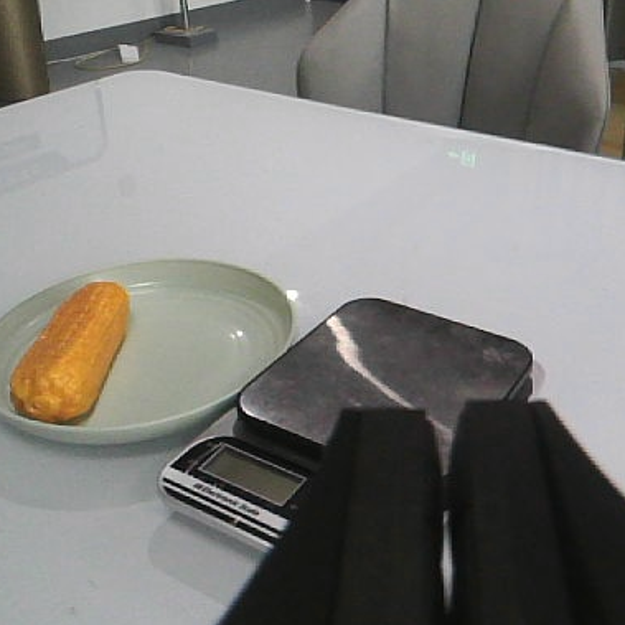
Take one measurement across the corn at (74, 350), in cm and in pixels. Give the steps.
Actual size ~ 4.5 cm
Opposite edges: (41, 334), (109, 368)
Size in the image = sqrt((109 - 41)**2 + (368 - 334)**2) = 76 px
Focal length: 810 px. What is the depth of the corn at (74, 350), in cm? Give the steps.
Distance from the camera = focal length * actual size / size in the image = 810 * 4.5 / 76 = 48.0 cm
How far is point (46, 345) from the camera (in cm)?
48.7
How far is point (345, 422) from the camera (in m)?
0.11
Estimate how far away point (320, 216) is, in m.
0.76
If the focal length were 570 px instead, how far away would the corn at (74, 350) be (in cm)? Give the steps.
Distance from the camera = focal length * actual size / size in the image = 570 * 4.5 / 76 = 33.8 cm
